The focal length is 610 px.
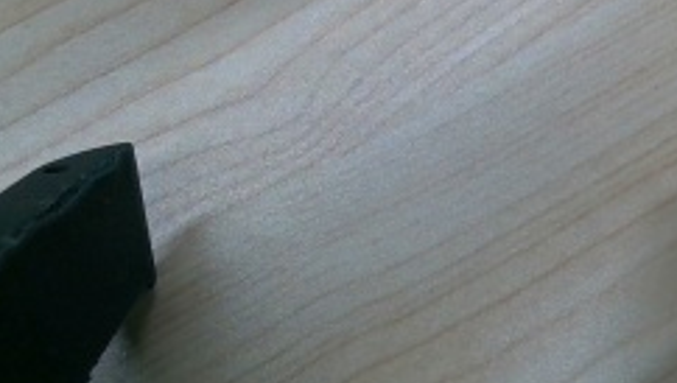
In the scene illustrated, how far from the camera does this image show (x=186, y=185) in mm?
104

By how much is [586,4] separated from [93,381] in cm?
10.6

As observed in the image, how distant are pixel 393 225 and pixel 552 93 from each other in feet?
0.123

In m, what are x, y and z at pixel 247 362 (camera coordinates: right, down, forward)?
(-0.013, 0.025, 0.093)

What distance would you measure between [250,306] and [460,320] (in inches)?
1.27

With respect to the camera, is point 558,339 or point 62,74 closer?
point 558,339

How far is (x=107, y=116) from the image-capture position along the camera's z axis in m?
0.111

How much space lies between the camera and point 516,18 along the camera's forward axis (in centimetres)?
11.1

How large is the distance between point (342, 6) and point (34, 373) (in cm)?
7.9

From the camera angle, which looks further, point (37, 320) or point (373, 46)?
point (373, 46)

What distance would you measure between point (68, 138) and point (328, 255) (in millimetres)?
50

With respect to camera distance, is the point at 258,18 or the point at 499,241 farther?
the point at 258,18

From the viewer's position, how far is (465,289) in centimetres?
9.3

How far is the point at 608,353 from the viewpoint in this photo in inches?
3.44

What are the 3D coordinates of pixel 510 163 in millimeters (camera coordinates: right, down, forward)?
(29, -5, 100)

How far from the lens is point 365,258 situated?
97mm

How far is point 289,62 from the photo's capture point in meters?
0.111

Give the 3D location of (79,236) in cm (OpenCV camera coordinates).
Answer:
(-2.9, 0.5, 7.3)

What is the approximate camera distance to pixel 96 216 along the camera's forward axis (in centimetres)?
7.7

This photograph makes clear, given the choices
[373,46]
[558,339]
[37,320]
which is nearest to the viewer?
[37,320]

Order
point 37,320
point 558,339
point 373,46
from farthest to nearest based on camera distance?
point 373,46, point 558,339, point 37,320

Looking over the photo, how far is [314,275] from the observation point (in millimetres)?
97

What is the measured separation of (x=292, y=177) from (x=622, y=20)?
6.8 cm
